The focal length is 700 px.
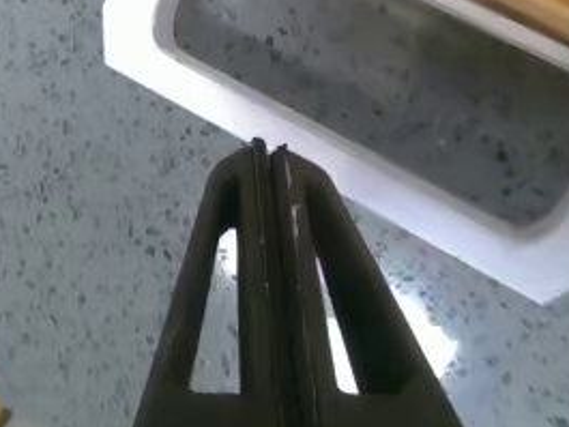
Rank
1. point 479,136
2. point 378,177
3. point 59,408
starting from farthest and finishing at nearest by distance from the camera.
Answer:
point 59,408, point 479,136, point 378,177

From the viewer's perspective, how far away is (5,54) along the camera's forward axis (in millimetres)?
235

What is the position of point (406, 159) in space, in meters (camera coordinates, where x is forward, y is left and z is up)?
(0.215, -0.036, 0.016)

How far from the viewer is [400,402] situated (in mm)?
76

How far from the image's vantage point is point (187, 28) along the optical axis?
22.1cm

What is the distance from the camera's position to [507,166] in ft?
0.69

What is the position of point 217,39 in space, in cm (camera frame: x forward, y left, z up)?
(22.0, 2.1, 5.5)

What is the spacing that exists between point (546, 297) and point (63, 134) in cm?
16.0

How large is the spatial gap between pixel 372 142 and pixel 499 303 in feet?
0.20

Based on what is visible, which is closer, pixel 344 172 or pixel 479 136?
pixel 344 172

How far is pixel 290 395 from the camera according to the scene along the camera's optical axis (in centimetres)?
7.6

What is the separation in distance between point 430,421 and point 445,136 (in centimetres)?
14.7

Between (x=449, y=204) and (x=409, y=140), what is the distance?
0.119 ft

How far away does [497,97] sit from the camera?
0.678 ft

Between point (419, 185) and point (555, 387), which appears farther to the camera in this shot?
point (555, 387)

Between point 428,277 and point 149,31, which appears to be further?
point 428,277

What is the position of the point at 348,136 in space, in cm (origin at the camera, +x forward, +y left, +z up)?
(21.7, -1.9, 2.4)

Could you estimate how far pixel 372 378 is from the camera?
0.09 metres

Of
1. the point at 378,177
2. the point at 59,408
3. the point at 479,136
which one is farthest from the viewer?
the point at 59,408

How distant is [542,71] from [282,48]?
7.5cm

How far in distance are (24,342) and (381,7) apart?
0.566 feet

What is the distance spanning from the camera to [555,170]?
0.21 metres

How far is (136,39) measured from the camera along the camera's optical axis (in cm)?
18.9
